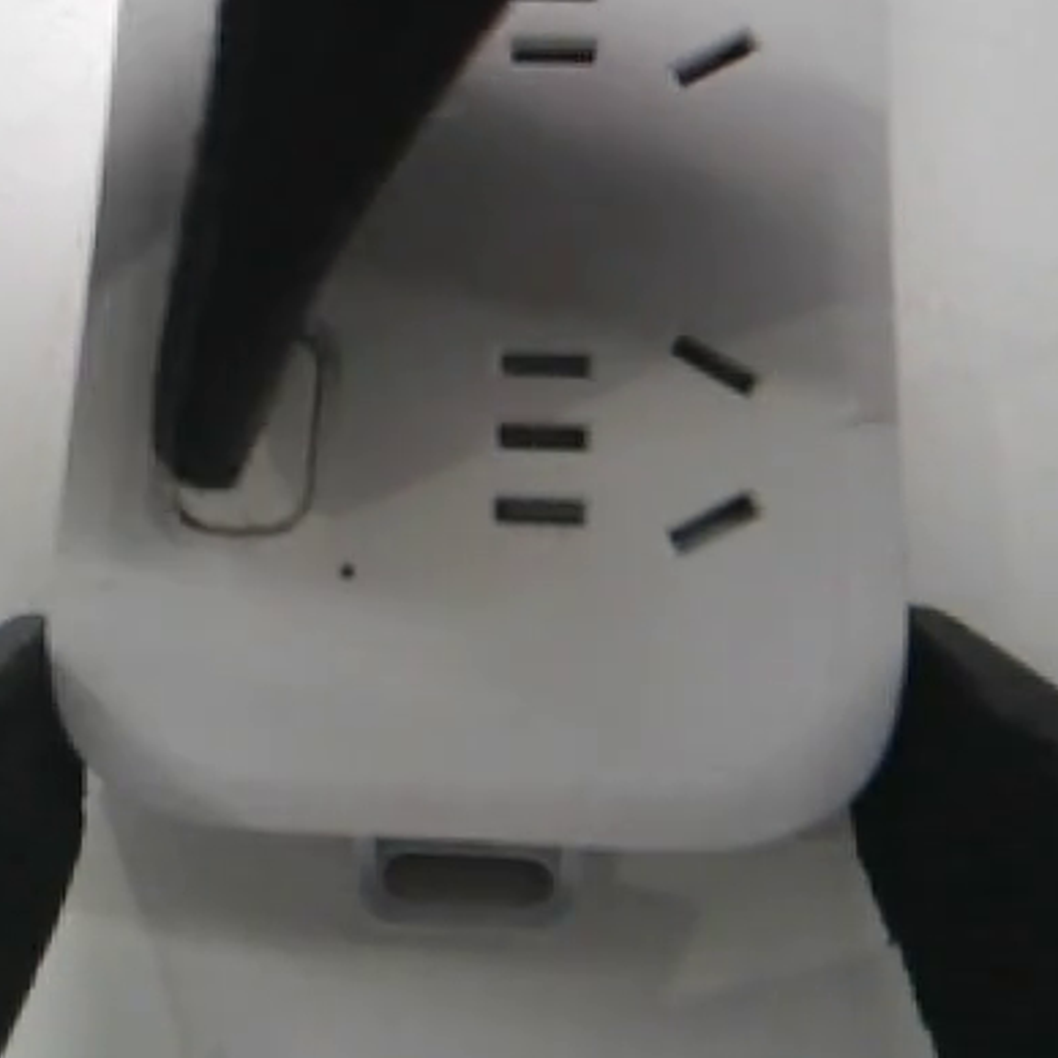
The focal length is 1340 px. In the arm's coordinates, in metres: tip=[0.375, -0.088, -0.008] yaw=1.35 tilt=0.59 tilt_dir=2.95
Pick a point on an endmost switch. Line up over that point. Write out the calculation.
Endmost switch: pixel (293, 481)
Spot straight below the gripper: (480, 763)
Gap right in the picture ≈ -0.014 m
Gap up in the picture ≈ 0.021 m
Picture right, in the arm's axes = (cos(yaw), sin(yaw)) = (cos(1.35), sin(1.35)) = (0.219, 0.976)
Picture up, in the arm's axes = (-sin(yaw), cos(yaw)) = (-0.976, 0.219)
Move = gap right · picture right + gap up · picture up = -0.014 · (0.219, 0.976) + 0.021 · (-0.976, 0.219) = (-0.024, -0.009) m
New position = tip + move = (0.375, -0.088) + (-0.024, -0.009) = (0.351, -0.097) m
Length of the move = √((-0.024)² + (-0.009)²) = 0.026 m
Already lined up (within 0.02 m)? 0.026 ≥ 0.02, so no
